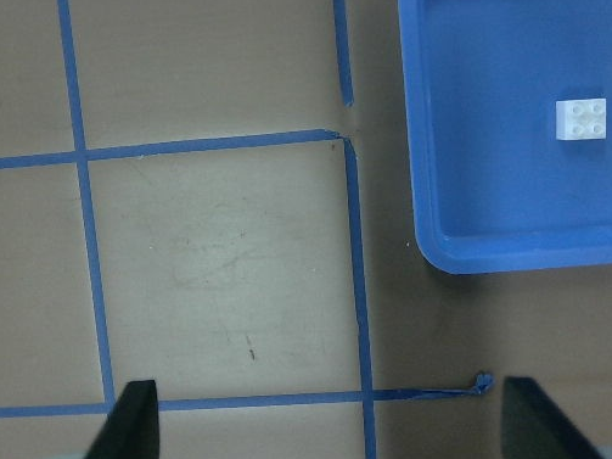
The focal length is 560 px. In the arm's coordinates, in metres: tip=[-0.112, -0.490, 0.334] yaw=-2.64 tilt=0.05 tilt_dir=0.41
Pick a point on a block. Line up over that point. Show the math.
Block: pixel (579, 116)
Where the gripper would land: (324, 207)
Gap right in the image ≈ 0.208 m
Gap up in the image ≈ 0.078 m
Image right, in the arm's axes = (cos(yaw), sin(yaw)) = (cos(-2.64), sin(-2.64)) = (-0.877, -0.481)
Image up, in the arm's axes = (-sin(yaw), cos(yaw)) = (0.481, -0.877)
Move = gap right × image right + gap up × image up = 0.208 × (-0.877, -0.481) + 0.078 × (0.481, -0.877) = (-0.145, -0.168) m
Target = tip + move = (-0.112, -0.490) + (-0.145, -0.168) = (-0.257, -0.658) m
Distance to move = √((-0.145)² + (-0.168)²) = 0.222 m
Already lined up (within 0.02 m)? 0.222 ≥ 0.02, so no
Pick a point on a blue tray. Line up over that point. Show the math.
Blue tray: pixel (520, 22)
Where the gripper would land: (324, 207)
Gap right in the image ≈ 0.165 m
Gap up in the image ≈ 0.157 m
Image right, in the arm's axes = (cos(yaw), sin(yaw)) = (cos(-2.64), sin(-2.64)) = (-0.877, -0.481)
Image up, in the arm's axes = (-sin(yaw), cos(yaw)) = (0.481, -0.877)
Move = gap right × image right + gap up × image up = 0.165 × (-0.877, -0.481) + 0.157 × (0.481, -0.877) = (-0.069, -0.217) m
Target = tip + move = (-0.112, -0.490) + (-0.069, -0.217) = (-0.181, -0.707) m
Distance to move = √((-0.069)² + (-0.217)²) = 0.228 m
Already lined up (within 0.02 m)? 0.228 ≥ 0.02, so no
